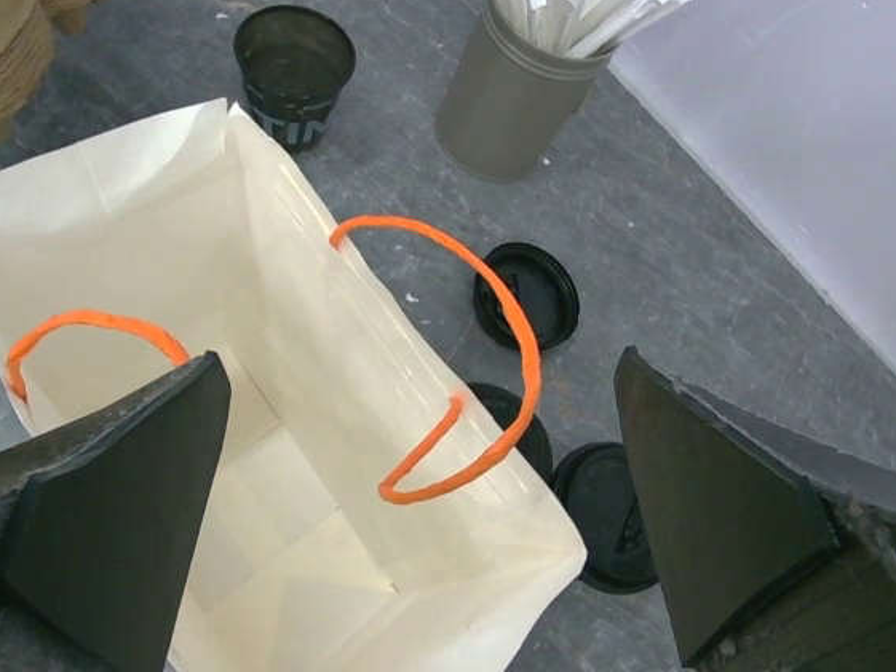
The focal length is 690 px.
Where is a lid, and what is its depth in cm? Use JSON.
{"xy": [593, 484], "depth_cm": 41.6}
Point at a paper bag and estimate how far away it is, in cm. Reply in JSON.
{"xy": [160, 224], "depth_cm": 28.4}
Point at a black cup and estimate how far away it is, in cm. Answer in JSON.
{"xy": [293, 48], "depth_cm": 54.7}
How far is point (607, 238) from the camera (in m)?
0.631
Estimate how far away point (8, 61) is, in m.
0.404
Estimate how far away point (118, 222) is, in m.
0.268
